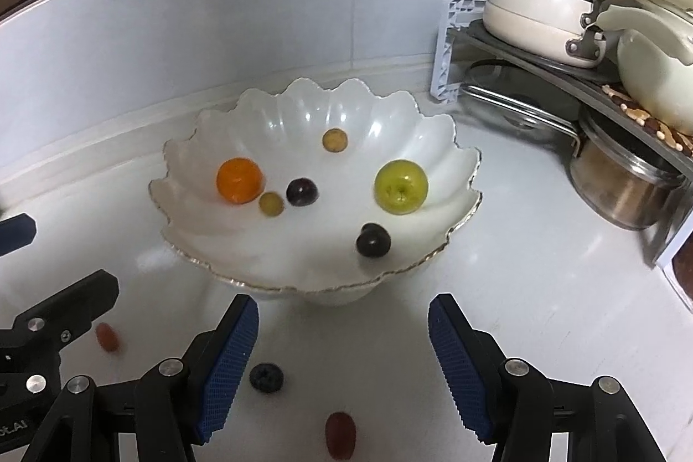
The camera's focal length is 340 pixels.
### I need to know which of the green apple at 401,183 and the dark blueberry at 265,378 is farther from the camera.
Looks like the green apple.

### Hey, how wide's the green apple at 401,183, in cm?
Looks like 4.7 cm.

